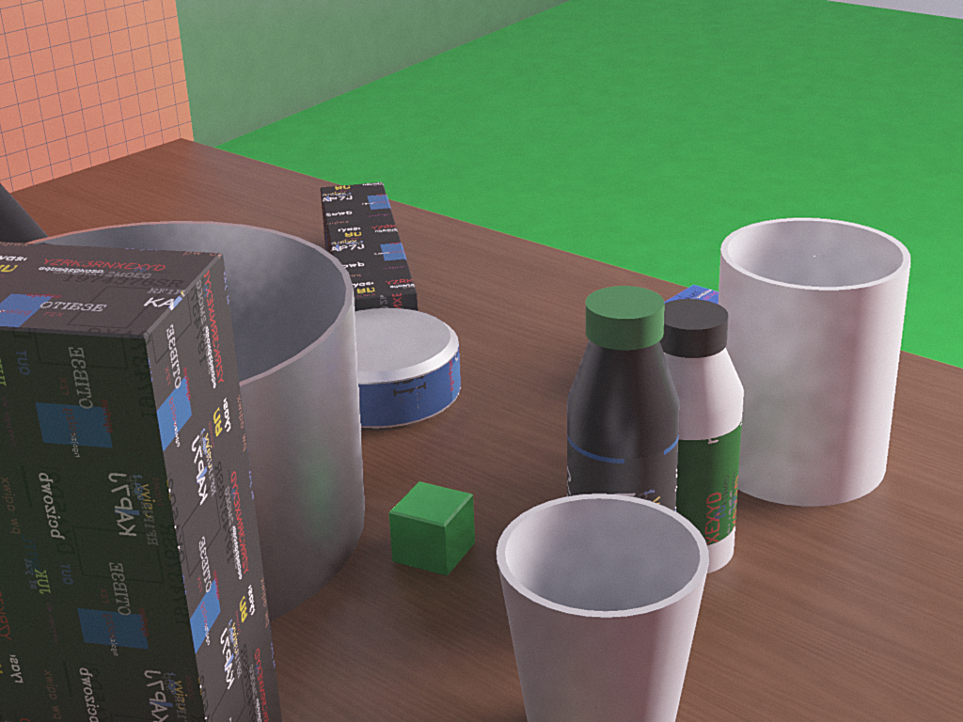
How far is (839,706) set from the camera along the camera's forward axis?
1.729ft

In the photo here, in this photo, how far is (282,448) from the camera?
55.5 centimetres

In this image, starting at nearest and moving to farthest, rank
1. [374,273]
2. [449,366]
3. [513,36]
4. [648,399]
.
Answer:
[648,399] → [449,366] → [374,273] → [513,36]

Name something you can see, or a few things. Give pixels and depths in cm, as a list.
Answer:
- can [404, 368]: 71.2 cm

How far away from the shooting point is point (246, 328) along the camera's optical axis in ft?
2.30

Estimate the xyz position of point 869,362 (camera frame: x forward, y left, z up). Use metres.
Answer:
(0.620, -0.174, -0.001)

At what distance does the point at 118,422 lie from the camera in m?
0.38

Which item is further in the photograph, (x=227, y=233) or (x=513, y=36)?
(x=513, y=36)

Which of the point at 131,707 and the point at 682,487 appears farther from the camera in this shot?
the point at 682,487

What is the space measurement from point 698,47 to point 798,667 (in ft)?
14.46

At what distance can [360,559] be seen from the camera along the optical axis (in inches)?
24.50

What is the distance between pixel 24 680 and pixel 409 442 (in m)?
0.31

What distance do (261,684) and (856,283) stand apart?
35.8 cm

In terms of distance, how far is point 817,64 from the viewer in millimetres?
4509

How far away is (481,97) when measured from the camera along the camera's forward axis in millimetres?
4297

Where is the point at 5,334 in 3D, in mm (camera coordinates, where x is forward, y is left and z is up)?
(373, 129, 7)

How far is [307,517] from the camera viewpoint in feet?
1.91

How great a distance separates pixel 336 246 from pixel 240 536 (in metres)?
0.42
